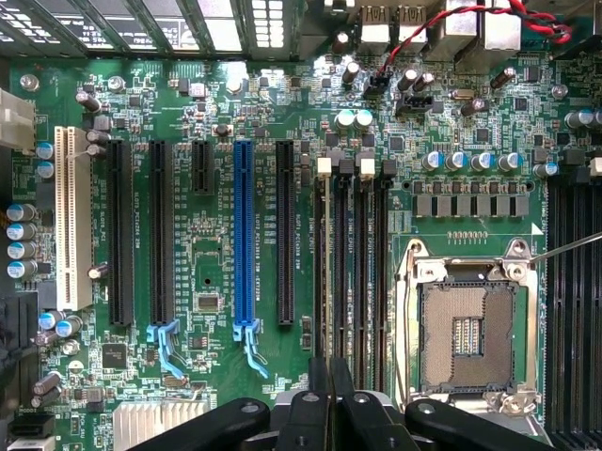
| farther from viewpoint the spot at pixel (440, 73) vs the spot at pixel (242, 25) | the spot at pixel (440, 73) |
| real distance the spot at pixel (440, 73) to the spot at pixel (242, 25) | 0.106 metres |
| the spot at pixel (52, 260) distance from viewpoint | 0.185 metres |
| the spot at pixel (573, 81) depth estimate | 0.198 metres |
